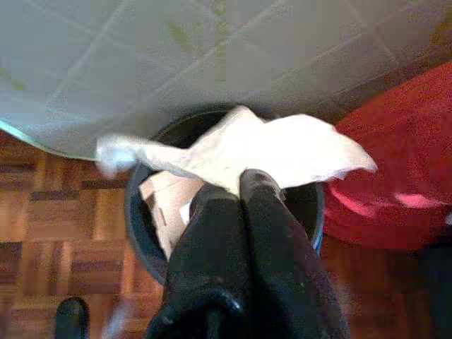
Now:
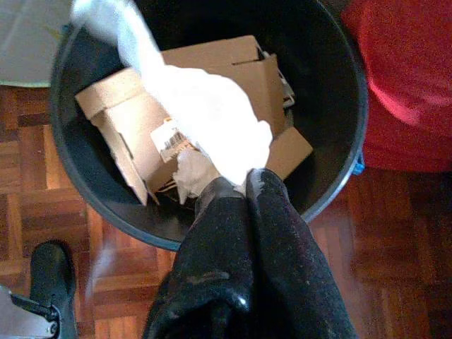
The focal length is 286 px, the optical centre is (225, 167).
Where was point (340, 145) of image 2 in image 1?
[311, 231]
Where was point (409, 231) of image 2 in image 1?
[388, 300]
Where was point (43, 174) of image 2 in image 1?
[91, 226]
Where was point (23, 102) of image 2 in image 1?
[85, 170]
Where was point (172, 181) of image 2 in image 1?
hidden
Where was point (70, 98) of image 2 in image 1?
[136, 187]
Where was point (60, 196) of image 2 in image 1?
[102, 246]
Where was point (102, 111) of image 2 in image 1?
[153, 193]
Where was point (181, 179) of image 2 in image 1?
hidden
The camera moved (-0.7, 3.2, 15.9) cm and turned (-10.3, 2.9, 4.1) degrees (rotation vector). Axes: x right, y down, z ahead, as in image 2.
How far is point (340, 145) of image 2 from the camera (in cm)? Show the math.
Match in image 1: (311, 231)
Lens distortion: small
Without the rotation = (311, 231) rotated by (10.3, -2.9, -4.1) degrees = (296, 173)
Parallax in x = 296 - 340 = -44 px
Pixels from centre = 296 - 225 = 71 px
Depth = (focal length × move right - pixels from centre × move ahead) / parallax = (286 × (-0.7) - 71 × 15.9) / (-44) = (-200.2 - 1128.9) / (-44) = -1329.1 / (-44) = 30.2 cm
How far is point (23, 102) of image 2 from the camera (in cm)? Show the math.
Match in image 1: (85, 170)
Lens distortion: small
Without the rotation = (85, 170) rotated by (10.3, -2.9, -4.1) degrees = (64, 129)
Parallax in x = 64 - 23 = 41 px
Pixels from centre = 64 - 225 = -161 px
Depth = (focal length × move right - pixels from centre × move ahead) / parallax = (286 × (-0.7) - (-161) × 15.9) / 41 = (-200.2 - (-2559.9)) / 41 = 2359.7 / 41 = 57.6 cm
